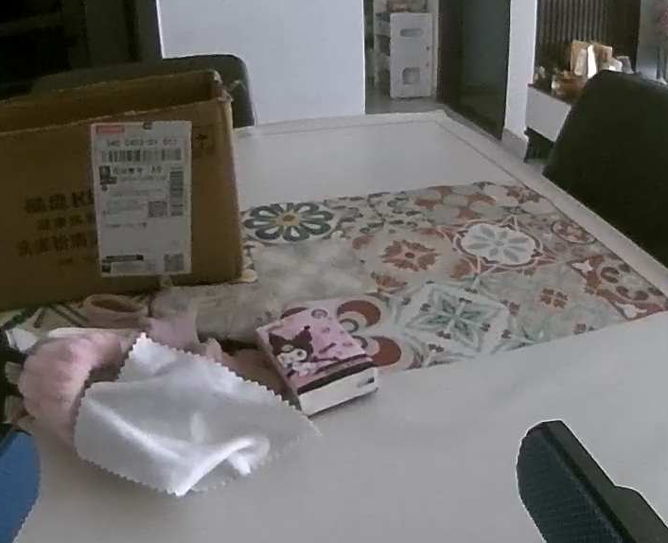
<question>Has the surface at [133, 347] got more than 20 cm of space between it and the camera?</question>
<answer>yes</answer>
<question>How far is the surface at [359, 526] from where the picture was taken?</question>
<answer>28 cm</answer>
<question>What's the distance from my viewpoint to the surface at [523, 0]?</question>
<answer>256 cm</answer>
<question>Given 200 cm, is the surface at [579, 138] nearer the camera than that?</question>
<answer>yes</answer>
